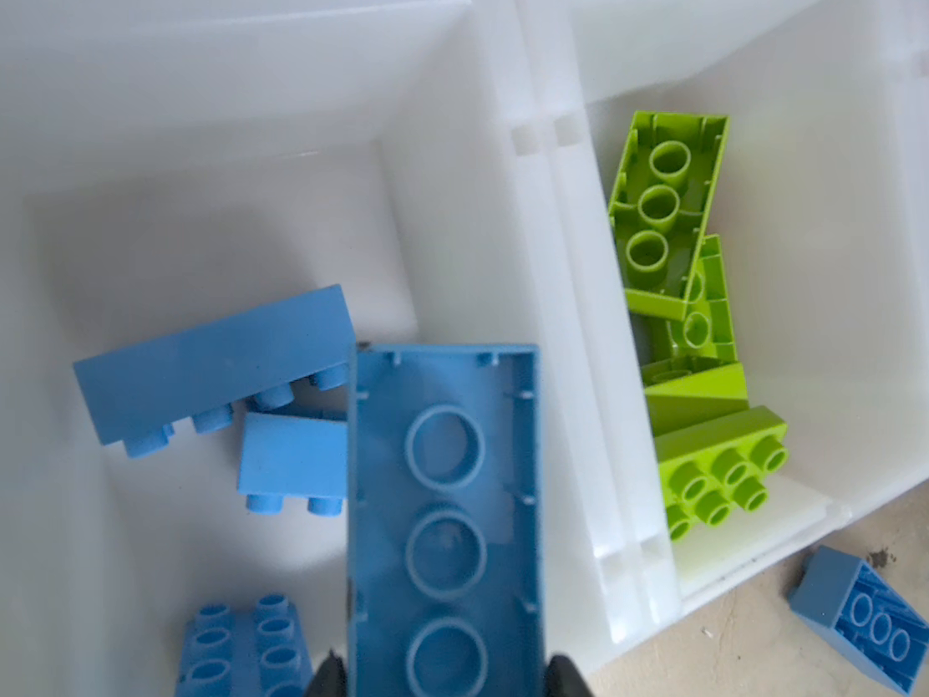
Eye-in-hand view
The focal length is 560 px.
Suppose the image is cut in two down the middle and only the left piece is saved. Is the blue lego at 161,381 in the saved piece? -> yes
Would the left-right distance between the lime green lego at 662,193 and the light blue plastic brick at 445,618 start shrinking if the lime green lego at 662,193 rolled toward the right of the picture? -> no
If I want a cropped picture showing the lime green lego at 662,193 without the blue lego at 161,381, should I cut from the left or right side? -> left
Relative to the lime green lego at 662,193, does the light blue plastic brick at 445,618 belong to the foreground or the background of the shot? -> the foreground
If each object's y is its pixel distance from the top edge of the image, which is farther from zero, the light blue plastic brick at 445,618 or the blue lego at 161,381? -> the light blue plastic brick
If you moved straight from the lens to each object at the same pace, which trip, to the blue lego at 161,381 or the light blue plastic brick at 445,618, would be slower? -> the blue lego
